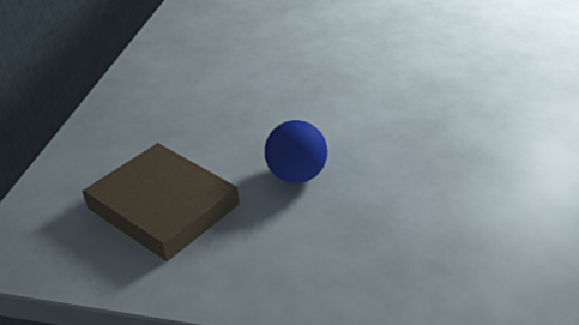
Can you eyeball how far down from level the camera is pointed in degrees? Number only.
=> 39
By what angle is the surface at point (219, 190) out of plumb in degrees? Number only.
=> 89
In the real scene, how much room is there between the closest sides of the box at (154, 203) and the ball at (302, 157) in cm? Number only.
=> 3.5
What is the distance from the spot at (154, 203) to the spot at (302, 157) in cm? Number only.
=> 12.9
